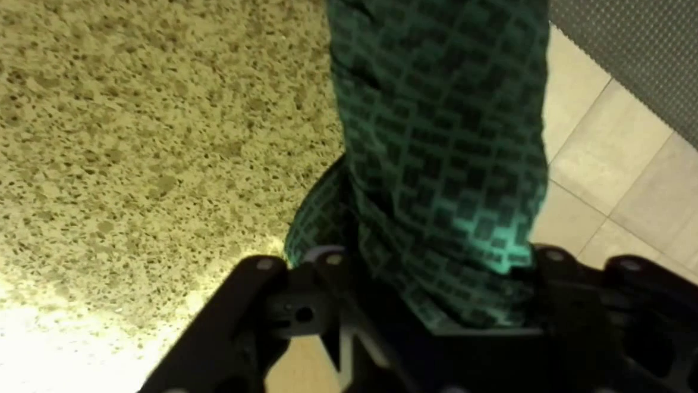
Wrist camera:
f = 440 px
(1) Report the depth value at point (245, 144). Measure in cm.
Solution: roughly 24.7cm
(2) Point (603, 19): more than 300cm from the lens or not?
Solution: no
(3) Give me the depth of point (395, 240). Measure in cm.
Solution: roughly 11.4cm
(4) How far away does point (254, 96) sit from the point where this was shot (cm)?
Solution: roughly 23.8cm
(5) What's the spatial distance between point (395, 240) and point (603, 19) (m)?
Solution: roughly 1.396m
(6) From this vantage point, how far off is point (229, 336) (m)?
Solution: roughly 0.093m
